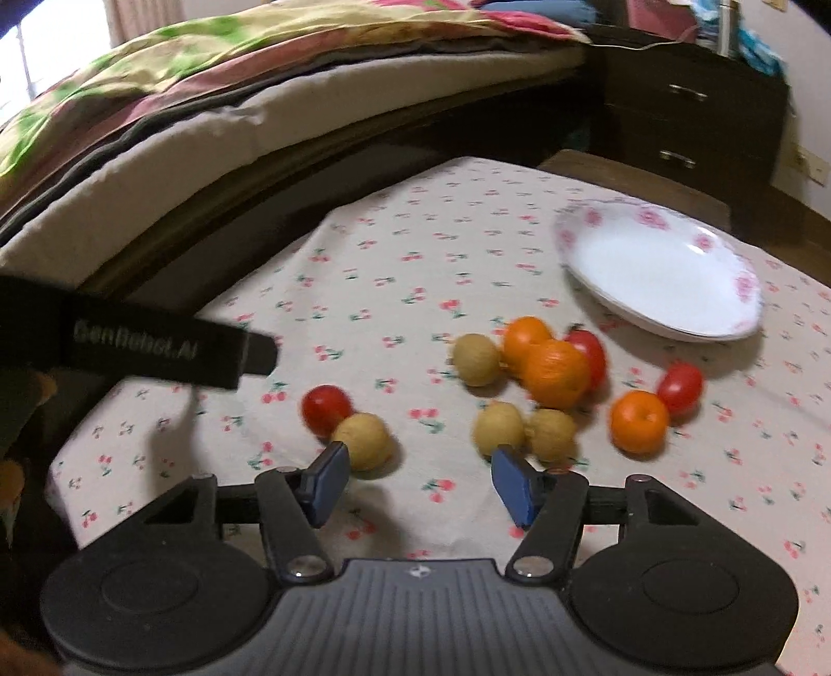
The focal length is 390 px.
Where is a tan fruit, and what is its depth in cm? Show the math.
Location: (497, 426)
Endpoints: (472, 434), (523, 421)
Span in pixels = √((523 - 472)² + (434 - 421)²) = 53 px
Physical span ≈ 2.6 cm
Distance from the camera = focal length × physical span / span in pixels = 390 × 2.6 / 53 = 19.1 cm
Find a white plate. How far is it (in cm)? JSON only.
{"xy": [659, 268], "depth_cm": 27.8}
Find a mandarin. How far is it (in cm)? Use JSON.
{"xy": [558, 374], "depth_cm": 17.7}
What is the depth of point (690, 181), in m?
0.78
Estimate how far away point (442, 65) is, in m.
0.39
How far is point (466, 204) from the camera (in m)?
0.37
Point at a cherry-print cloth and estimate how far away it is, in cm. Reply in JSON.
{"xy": [451, 252], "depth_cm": 31.3}
